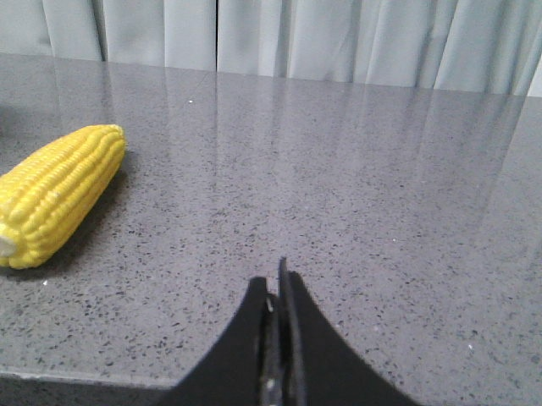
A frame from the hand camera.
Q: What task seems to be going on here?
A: Possibly picking up or placing a corn cob
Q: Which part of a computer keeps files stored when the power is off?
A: The storage drive, such as an SSD
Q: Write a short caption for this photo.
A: Corn cob on a speckled countertop
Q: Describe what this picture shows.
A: A yellow corn cob lies at the left of a grey speckled countertop with a white panelled surface behind it, and dark gripper fingers show at the bottom edge.
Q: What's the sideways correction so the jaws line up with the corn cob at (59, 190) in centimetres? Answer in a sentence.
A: The left/right displacement of the corn cob at (59, 190) relative to the tool tip is 12.5 cm to the left.
